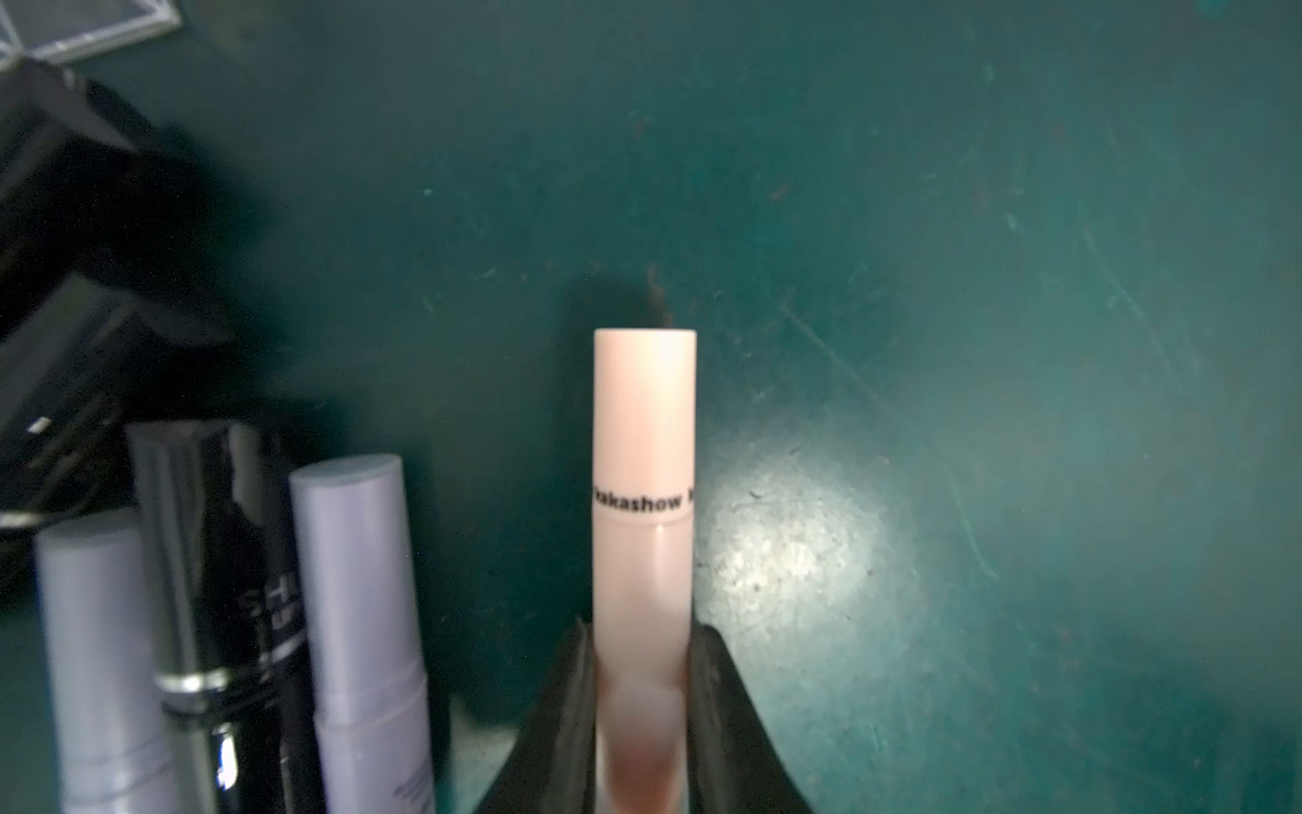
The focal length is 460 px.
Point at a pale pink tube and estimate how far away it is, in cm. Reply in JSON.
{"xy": [644, 402], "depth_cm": 7.4}
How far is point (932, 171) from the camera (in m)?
0.094
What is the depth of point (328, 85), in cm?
7.9
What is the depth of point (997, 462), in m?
0.105
